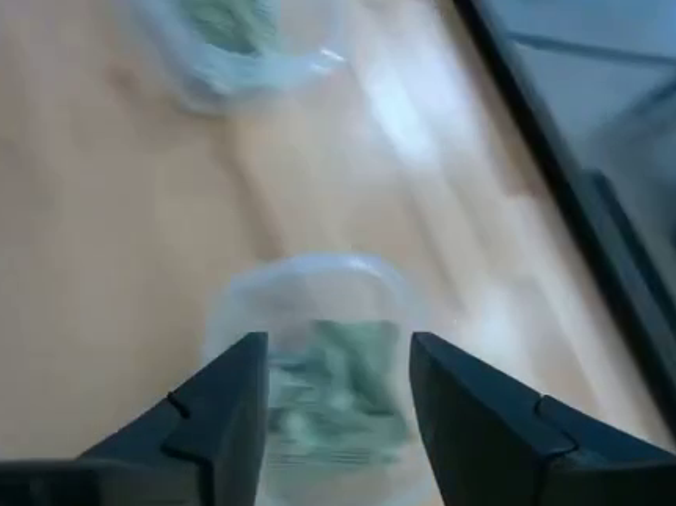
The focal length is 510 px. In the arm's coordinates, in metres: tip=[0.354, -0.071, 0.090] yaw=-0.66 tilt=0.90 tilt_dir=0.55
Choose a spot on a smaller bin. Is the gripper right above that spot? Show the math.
Smaller bin: at (330, 401)
Spot straight below the gripper: (220, 433)
Error right in the image ≈ 0.029 m
Error up in the image ≈ 0.008 m
Image right, in the arm's axes = (cos(yaw), sin(yaw)) = (cos(-0.66), sin(-0.66)) = (0.790, -0.613)
Image up, in the arm's axes = (-sin(yaw), cos(yaw)) = (0.613, 0.790)
Move = error right × image right + error up × image up = 0.029 × (0.790, -0.613) + 0.008 × (0.613, 0.790) = (0.028, -0.011) m
New position = tip + move = (0.354, -0.071) + (0.028, -0.011) = (0.382, -0.082) m
Distance to move = √(0.028² + (-0.011)²) = 0.030 m
Lined up (within 0.02 m)? 0.030 ≥ 0.02, so no
